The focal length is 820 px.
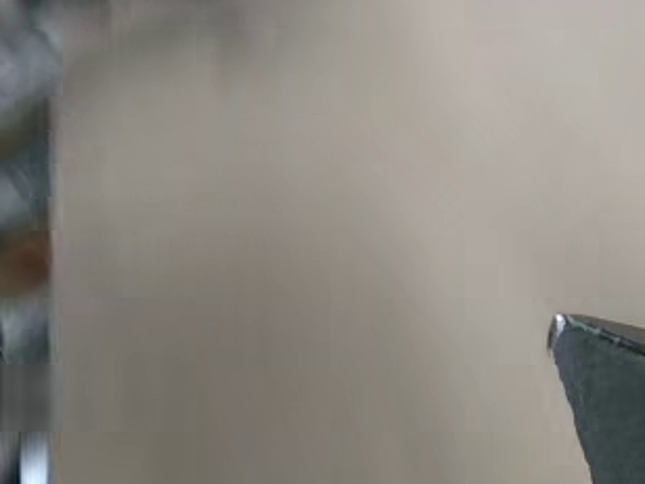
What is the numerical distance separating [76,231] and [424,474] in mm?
178

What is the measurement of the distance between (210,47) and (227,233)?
13.2cm

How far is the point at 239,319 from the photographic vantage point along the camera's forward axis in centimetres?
22.7

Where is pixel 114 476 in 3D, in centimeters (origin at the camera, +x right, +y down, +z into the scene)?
(-5.4, 6.1, 20.4)

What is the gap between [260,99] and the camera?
1.013 feet

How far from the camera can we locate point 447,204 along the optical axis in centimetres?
22.7

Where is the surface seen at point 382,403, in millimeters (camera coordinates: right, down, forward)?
(13, 37, 188)

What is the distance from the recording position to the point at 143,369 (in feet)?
0.75

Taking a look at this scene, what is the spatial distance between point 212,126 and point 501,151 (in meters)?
0.12

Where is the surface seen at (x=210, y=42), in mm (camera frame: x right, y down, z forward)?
(-50, -88, 362)

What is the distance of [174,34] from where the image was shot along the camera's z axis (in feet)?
1.26

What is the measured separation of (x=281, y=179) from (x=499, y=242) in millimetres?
83

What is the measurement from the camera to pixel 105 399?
8.87 inches

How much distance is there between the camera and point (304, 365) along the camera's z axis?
0.20 m

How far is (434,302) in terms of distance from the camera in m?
0.20

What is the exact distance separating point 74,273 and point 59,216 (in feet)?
0.14

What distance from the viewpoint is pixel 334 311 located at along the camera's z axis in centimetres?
21.5

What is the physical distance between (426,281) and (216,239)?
0.255 feet
